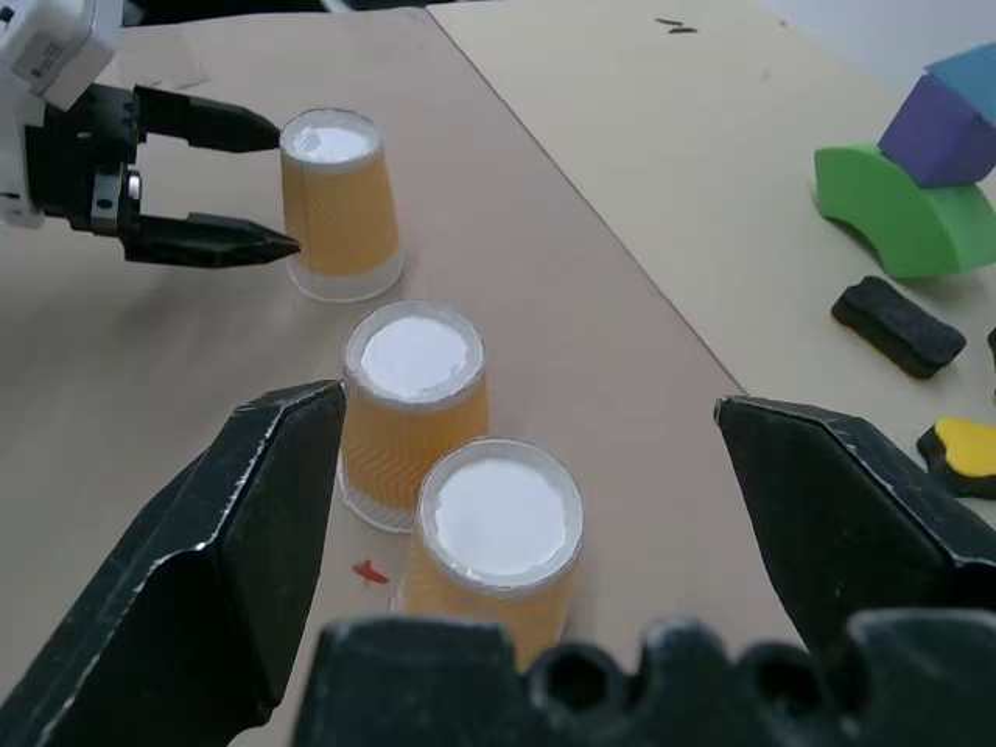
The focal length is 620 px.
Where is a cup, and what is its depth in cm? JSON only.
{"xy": [340, 217], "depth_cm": 31.5}
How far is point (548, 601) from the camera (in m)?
0.190
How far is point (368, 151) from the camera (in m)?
0.305
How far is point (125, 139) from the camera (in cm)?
26.0
